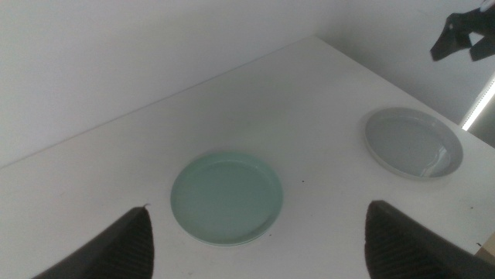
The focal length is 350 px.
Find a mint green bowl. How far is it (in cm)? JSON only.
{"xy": [227, 196], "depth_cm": 59.1}
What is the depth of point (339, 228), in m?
0.564
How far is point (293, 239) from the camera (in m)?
0.548
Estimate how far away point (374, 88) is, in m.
0.802
